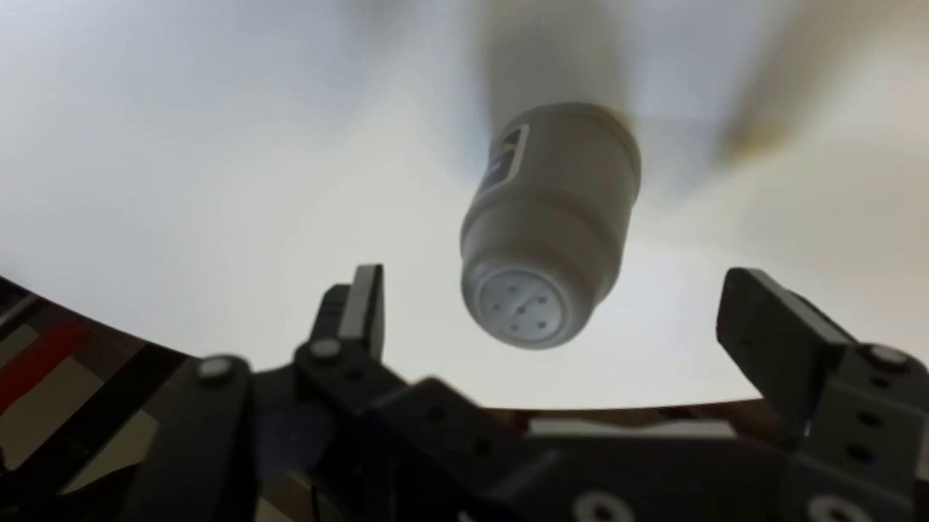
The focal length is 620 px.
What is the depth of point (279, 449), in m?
0.113
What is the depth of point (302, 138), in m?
0.226
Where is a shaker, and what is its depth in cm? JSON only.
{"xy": [559, 186], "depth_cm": 14.7}
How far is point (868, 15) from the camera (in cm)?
15.7
